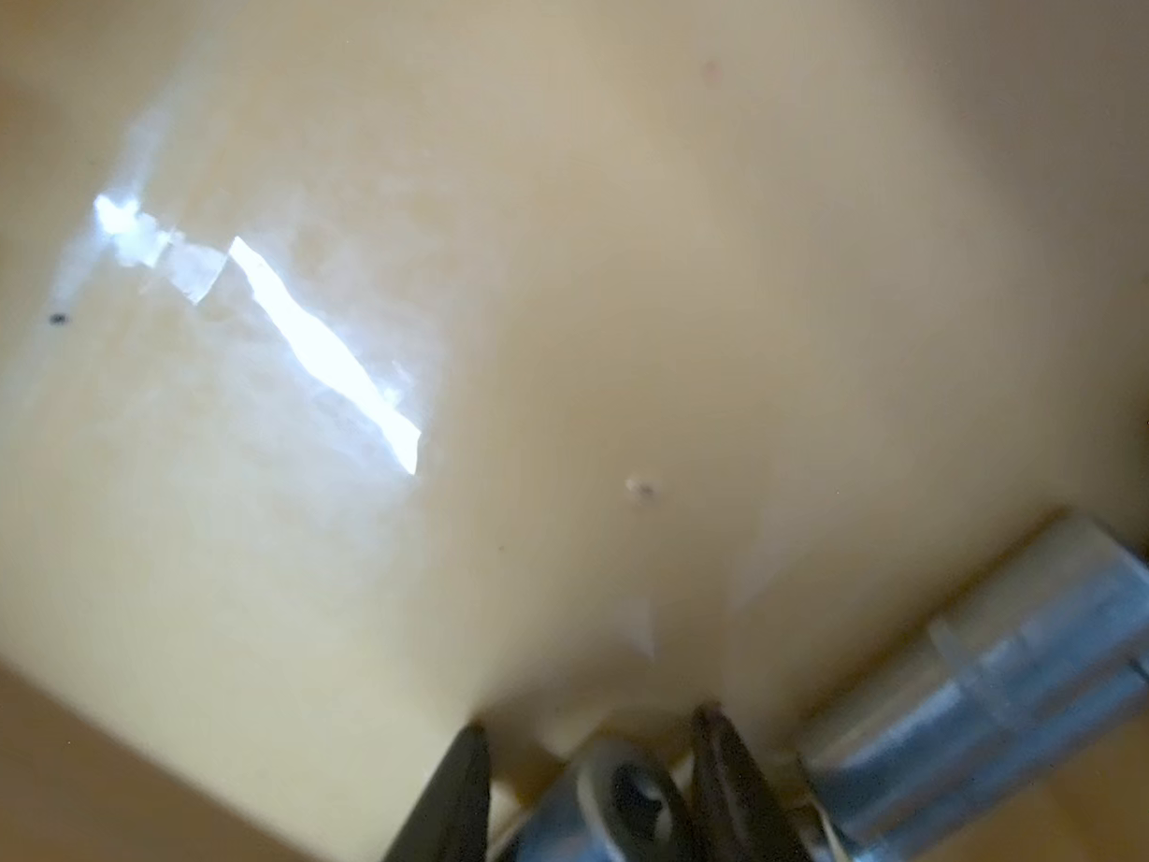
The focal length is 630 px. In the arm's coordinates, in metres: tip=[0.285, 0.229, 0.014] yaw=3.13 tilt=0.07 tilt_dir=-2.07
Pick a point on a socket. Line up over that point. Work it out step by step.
Socket: at (613, 830)
Spot straight below the gripper: (608, 761)
Gap right in the picture ≈ 0.000 m
Gap up in the picture ≈ 0.009 m (as if seen from straight overhead; perspective puts the point's pixel below the landing spot)
Picture right, in the arm's axes = (cos(yaw), sin(yaw)) = (cos(3.13), sin(3.13)) = (-1.000, 0.012)
Picture up, in the arm's axes = (-sin(yaw), cos(yaw)) = (-0.012, -1.000)
Move = gap right × picture right + gap up × picture up = 0.000 × (-1.000, 0.012) + 0.009 × (-0.012, -1.000) = (0.000, -0.009) m
Target = tip + move = (0.285, 0.229) + (0.000, -0.009) = (0.285, 0.220) m
Length of the move = √(0.000² + (-0.009)²) = 0.009 m
Lined up before moving (within 0.02 m)? 0.009 < 0.02, so yes
